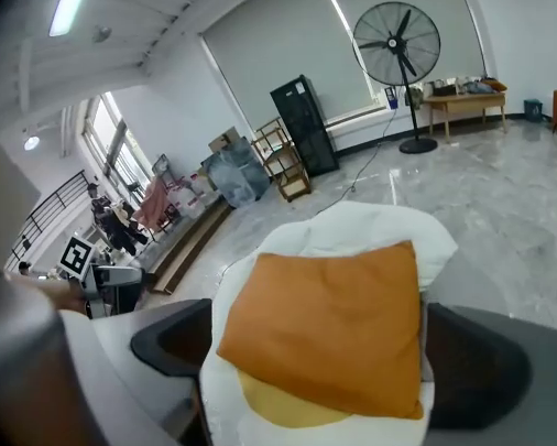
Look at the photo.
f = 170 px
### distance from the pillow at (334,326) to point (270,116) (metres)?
~2.585 metres

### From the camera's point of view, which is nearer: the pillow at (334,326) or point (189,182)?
the pillow at (334,326)

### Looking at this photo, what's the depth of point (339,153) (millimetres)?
~2023 millimetres

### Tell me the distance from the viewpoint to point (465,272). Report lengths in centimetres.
~21.1 centimetres

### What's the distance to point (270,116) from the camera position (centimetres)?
~217.6 centimetres

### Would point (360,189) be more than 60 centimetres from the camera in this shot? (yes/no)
yes

